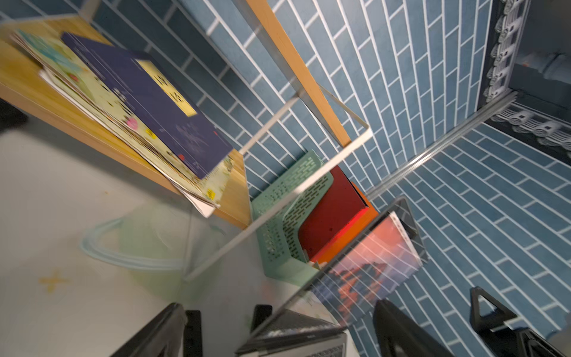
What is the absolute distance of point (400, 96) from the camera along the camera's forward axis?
0.613 metres

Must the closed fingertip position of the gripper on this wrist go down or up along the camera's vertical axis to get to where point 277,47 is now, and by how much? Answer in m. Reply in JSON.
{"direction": "up", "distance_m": 0.159}

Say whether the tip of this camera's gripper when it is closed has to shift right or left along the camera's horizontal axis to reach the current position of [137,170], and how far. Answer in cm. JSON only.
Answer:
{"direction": "left", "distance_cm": 14.5}

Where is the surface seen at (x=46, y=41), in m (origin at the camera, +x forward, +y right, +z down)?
(0.184, -0.214, -0.130)

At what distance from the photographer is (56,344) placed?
20.0 centimetres

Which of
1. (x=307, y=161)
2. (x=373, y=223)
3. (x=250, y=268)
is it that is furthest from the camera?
(x=307, y=161)

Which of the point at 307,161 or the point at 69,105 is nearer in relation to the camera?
the point at 69,105

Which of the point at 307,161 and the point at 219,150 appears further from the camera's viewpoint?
the point at 307,161

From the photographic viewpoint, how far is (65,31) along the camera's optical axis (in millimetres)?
217

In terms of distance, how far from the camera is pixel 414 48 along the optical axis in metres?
0.520

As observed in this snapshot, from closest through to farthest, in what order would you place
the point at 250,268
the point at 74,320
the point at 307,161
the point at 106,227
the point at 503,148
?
the point at 74,320
the point at 106,227
the point at 250,268
the point at 307,161
the point at 503,148

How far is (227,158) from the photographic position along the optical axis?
35.8 centimetres

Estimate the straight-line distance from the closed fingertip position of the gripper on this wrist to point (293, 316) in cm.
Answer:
13.9

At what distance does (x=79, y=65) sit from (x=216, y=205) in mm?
185

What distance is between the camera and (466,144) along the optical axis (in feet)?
2.508

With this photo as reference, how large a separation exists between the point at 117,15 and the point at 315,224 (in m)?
0.595

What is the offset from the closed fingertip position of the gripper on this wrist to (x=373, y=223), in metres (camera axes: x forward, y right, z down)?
(0.077, 0.082, -0.024)

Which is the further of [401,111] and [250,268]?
[401,111]

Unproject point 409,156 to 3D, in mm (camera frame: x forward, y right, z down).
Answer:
(830, 541, -134)

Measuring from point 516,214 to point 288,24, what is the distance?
84.1cm

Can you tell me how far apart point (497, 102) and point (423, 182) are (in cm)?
35.1

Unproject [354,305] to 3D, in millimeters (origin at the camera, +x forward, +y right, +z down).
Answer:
(294, 110, 159)

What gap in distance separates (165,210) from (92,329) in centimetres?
20.6

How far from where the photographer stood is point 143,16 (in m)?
0.346

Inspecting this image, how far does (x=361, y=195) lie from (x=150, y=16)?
0.559 metres

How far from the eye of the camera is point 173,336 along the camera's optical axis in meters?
0.081

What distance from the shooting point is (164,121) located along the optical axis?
24.3 centimetres
